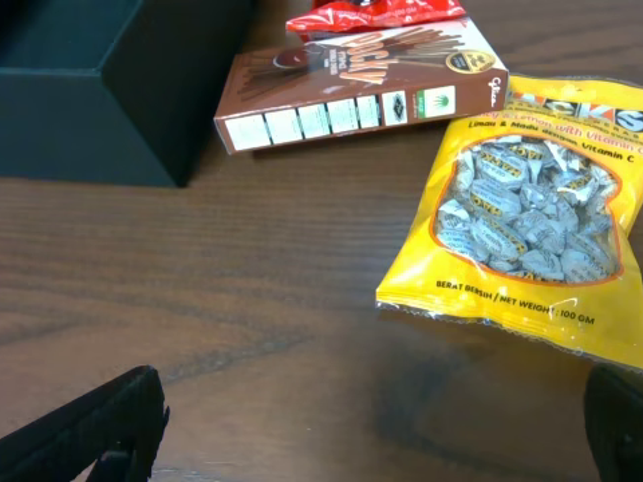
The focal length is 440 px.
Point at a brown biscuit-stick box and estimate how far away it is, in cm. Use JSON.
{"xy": [363, 82], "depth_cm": 21.8}
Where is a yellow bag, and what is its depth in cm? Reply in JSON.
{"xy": [515, 261], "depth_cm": 17.8}
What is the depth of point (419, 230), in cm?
19.5
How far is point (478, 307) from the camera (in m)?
0.178
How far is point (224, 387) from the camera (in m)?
0.185
